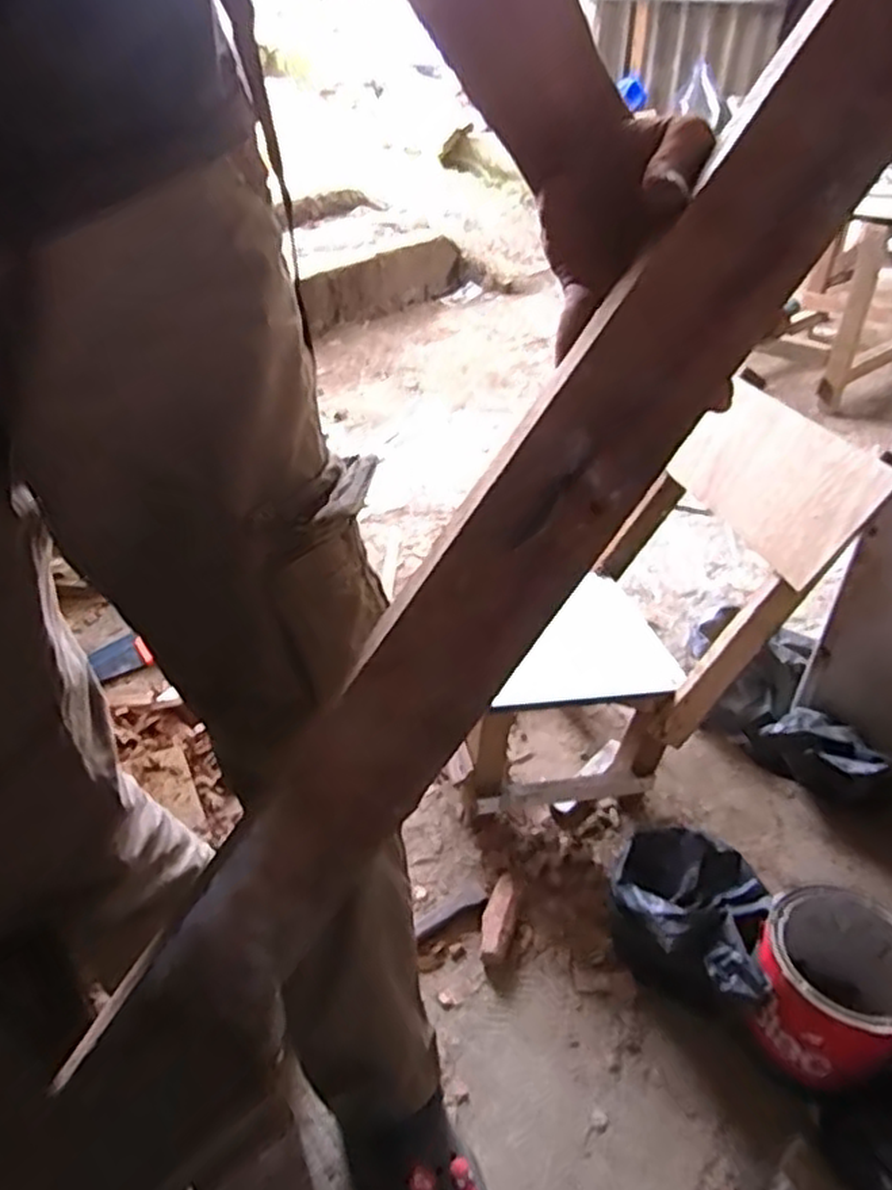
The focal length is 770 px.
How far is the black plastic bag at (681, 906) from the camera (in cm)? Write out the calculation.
Endpoints: (692, 828), (693, 1005)
Real size ≈ 19.8 cm
Apparent size = √((693 - 692)² + (1005 - 828)²) = 177 px
Depth = focal length × real size / apparent size = 770 × 19.8 / 177 = 86.1 cm
